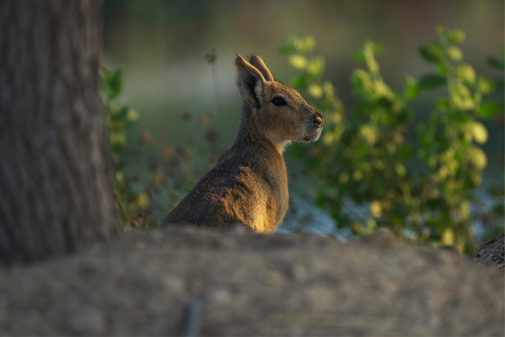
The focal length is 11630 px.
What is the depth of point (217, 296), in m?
15.474
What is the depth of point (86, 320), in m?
14.348
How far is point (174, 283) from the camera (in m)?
15.932
